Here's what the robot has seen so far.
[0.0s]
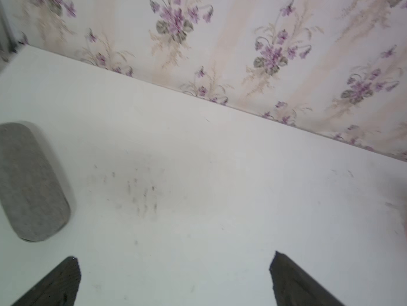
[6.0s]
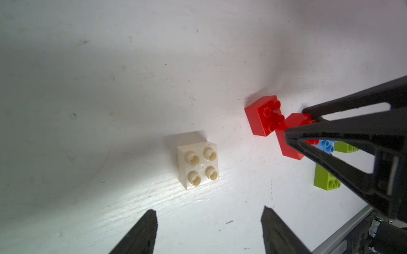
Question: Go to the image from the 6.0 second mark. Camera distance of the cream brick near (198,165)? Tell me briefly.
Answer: 13.2cm.

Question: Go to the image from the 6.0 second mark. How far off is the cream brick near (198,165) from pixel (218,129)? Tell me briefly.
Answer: Roughly 4.3cm.

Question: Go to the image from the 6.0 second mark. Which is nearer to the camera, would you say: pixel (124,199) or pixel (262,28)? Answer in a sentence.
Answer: That's pixel (124,199).

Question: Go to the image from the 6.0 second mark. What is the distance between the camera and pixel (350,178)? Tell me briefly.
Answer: 11.2cm from the camera.

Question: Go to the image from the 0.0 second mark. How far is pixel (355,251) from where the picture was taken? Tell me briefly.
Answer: About 38.8cm.

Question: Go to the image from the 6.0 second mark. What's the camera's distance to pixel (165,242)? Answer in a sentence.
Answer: I'd estimate 14.6cm.

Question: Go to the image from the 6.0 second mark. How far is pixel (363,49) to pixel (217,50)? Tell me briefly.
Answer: approx 30.9cm

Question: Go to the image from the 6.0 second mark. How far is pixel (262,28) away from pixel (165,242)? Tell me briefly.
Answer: Roughly 22.4cm.

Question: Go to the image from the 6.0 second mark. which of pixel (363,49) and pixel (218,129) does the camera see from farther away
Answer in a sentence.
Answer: Pixel (363,49) is farther.

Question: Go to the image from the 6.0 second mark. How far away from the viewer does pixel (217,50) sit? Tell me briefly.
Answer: Roughly 15.2cm.

